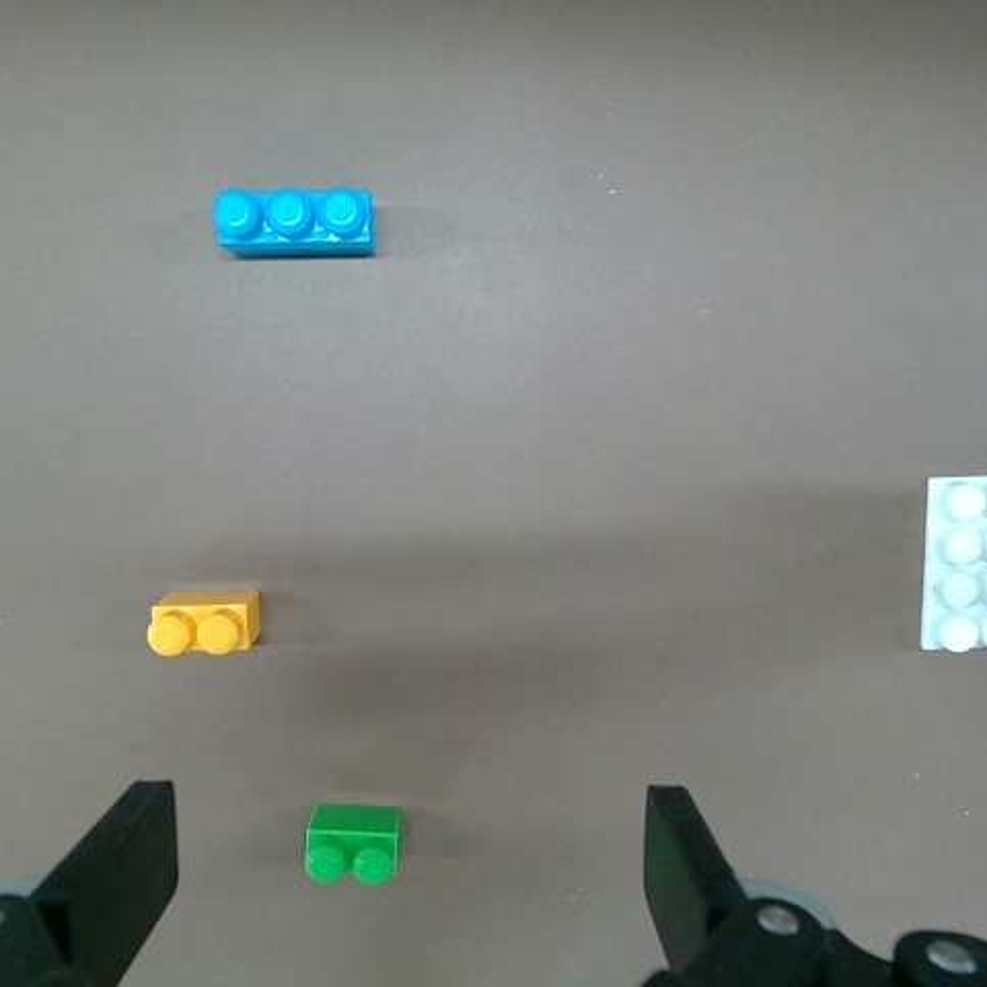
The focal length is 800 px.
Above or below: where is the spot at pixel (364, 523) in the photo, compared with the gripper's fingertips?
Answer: above
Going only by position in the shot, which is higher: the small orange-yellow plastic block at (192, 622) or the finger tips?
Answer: the small orange-yellow plastic block at (192, 622)
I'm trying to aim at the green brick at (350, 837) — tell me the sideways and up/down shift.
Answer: left by 7.0 centimeters, then down by 20.3 centimeters
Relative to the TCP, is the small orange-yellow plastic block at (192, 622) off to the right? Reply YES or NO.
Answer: NO
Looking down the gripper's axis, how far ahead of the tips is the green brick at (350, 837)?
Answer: 36.9 centimeters
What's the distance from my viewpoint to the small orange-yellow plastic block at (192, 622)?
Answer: 51.8 centimeters
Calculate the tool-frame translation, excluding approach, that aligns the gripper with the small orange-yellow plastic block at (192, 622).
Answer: left by 16.8 centimeters, then down by 4.7 centimeters
